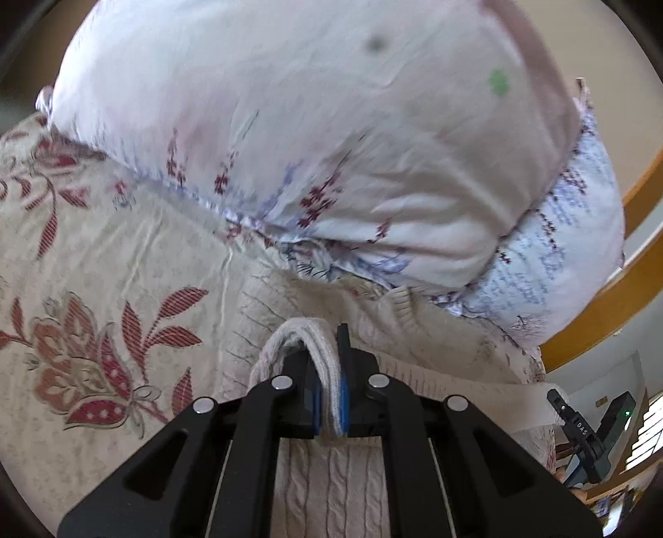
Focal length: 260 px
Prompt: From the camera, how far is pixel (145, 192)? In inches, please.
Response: roughly 6.1 inches

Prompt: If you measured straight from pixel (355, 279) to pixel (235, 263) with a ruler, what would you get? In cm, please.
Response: roughly 10.9 centimetres

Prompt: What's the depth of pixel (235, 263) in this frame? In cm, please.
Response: roughly 17.4 centimetres

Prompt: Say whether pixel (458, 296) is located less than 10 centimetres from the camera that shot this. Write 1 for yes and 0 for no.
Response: 0

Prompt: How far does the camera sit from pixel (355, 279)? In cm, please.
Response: roughly 23.1 centimetres

